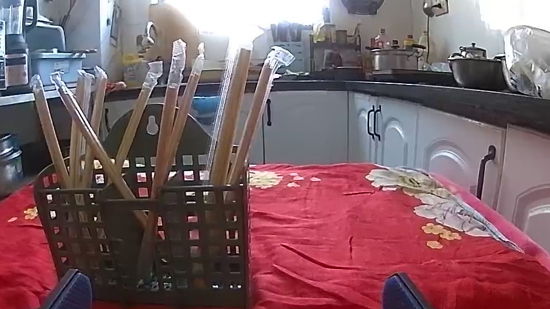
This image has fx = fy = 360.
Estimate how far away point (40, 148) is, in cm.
152.5
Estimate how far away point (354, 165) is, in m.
0.618
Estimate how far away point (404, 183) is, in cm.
53.7
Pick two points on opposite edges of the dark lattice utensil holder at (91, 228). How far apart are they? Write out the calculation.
Physical size ≈ 15.5 cm
Edge pixels: (139, 126), (143, 303)
Size in the image = √((143 − 139)² + (303 − 126)²) = 177 px
